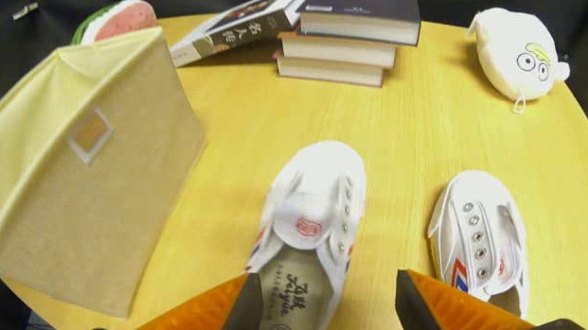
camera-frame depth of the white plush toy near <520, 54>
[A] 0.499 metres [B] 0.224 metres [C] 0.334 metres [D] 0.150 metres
[C] 0.334 metres
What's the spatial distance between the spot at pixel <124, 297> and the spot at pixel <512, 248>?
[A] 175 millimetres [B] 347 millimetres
[B] 347 millimetres
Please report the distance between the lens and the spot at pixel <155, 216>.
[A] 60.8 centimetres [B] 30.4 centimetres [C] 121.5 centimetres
[B] 30.4 centimetres
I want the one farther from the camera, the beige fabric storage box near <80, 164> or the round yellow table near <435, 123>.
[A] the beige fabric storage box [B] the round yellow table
[B] the round yellow table
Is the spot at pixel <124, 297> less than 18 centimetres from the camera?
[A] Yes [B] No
[B] No
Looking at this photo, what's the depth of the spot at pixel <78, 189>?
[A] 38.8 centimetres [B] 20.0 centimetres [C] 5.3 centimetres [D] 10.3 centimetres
[B] 20.0 centimetres
